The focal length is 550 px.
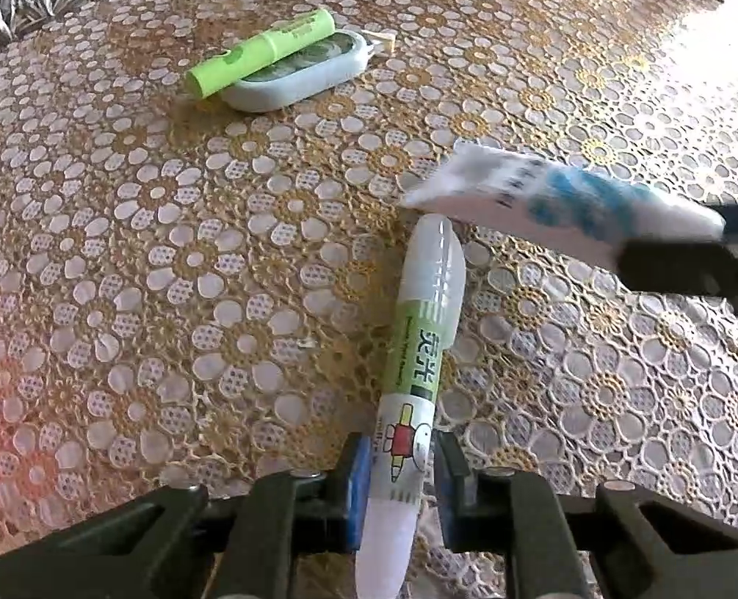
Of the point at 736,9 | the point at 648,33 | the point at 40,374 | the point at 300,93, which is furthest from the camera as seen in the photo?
the point at 736,9

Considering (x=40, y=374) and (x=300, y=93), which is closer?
(x=40, y=374)

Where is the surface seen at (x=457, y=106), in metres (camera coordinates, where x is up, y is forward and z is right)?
(0.100, 0.271, 0.045)

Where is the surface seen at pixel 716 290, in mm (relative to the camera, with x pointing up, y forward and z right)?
(3, 121, 89)

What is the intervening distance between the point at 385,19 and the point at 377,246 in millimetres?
178

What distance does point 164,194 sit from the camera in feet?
0.776

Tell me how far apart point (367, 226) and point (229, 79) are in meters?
0.098

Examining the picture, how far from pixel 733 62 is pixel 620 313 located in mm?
285

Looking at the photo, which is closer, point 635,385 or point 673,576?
point 673,576

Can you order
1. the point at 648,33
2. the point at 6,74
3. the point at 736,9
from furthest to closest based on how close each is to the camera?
1. the point at 736,9
2. the point at 648,33
3. the point at 6,74

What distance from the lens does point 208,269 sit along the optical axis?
21.6 cm

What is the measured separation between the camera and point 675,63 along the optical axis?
31.3 centimetres

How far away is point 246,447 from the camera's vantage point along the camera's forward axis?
0.592 ft

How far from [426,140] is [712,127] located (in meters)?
0.187

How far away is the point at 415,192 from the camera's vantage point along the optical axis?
0.216m

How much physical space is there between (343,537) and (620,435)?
133 mm

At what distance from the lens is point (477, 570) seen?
0.158 meters

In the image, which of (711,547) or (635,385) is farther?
(635,385)

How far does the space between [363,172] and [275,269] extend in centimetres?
6.3

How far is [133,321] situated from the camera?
0.203 meters

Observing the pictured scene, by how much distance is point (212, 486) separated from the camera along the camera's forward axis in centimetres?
17.3

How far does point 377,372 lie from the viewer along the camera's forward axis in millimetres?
195

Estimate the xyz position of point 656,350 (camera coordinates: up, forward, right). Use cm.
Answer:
(-2.0, 20.2, 11.7)
